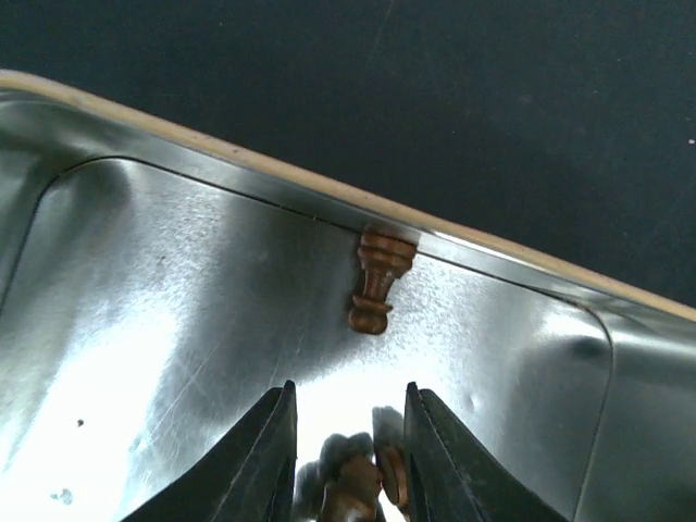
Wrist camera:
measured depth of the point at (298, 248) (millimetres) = 124
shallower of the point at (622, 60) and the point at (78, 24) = point at (78, 24)
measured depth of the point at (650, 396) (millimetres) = 150
